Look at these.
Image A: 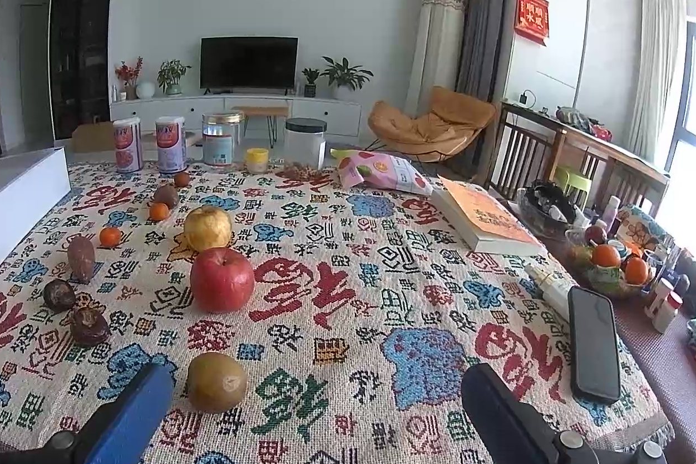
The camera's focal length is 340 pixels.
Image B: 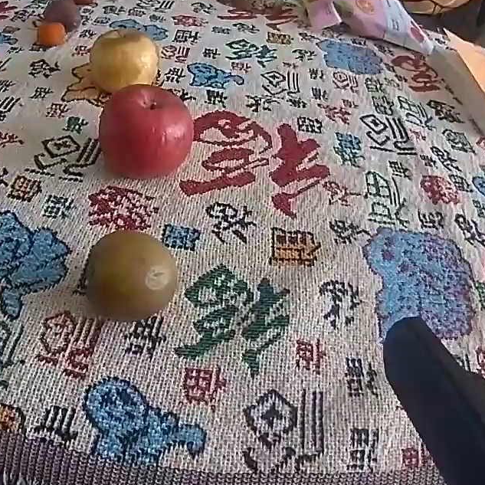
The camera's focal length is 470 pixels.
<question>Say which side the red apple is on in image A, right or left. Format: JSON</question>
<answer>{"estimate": "left"}</answer>
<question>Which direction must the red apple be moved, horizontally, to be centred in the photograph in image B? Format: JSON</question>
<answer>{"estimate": "right"}</answer>
